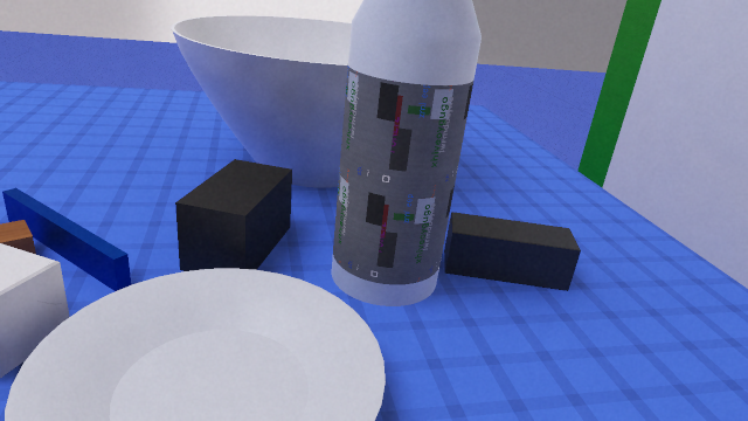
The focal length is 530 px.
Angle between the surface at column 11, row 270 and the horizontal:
0 deg
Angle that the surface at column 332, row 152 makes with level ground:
56 deg
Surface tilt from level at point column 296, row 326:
29 deg
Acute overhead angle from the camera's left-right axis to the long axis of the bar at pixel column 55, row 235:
34 deg
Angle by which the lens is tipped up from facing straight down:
65 deg
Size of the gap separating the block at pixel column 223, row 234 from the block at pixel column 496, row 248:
111 millimeters
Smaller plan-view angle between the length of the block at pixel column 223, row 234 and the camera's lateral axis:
78 deg
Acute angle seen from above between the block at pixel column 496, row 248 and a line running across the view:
6 deg
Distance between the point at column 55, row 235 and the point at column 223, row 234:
104 millimeters
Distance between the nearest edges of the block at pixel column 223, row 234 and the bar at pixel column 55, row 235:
29 millimeters
